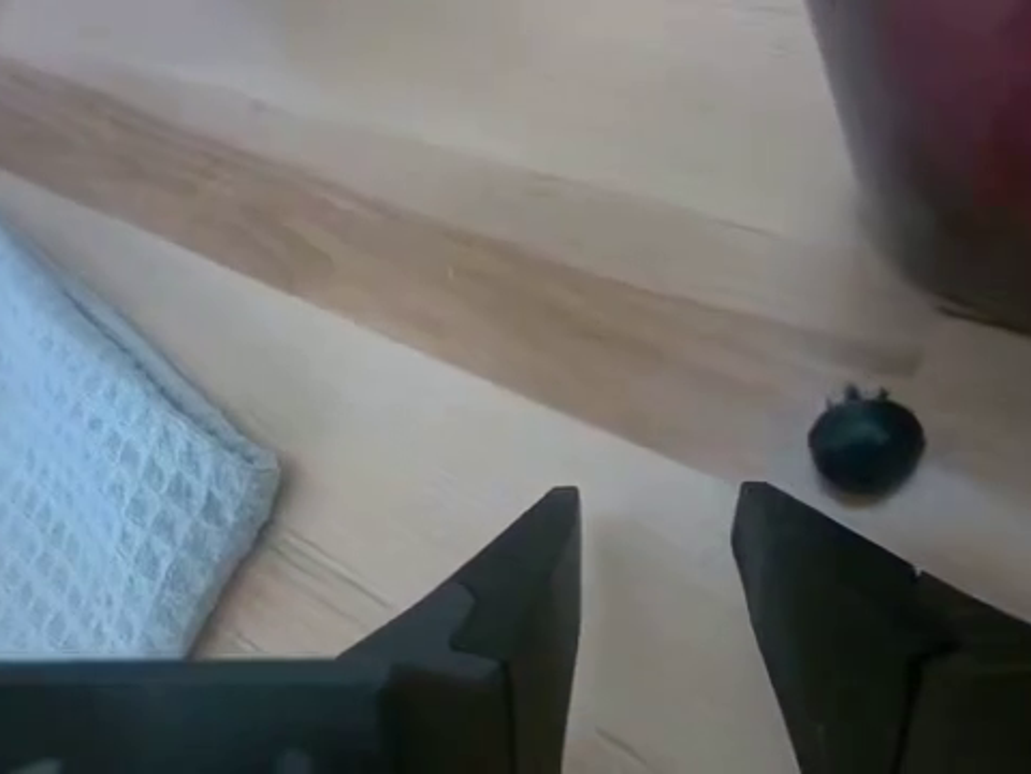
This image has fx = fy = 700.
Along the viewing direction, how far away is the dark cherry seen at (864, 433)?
Depth: 98 mm.
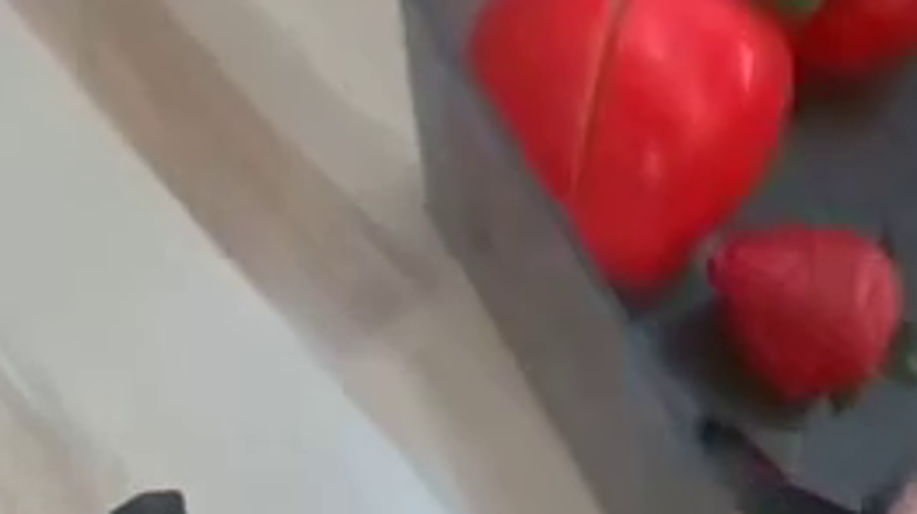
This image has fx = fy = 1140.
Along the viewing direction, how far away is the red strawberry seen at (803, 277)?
Depth: 204 mm.
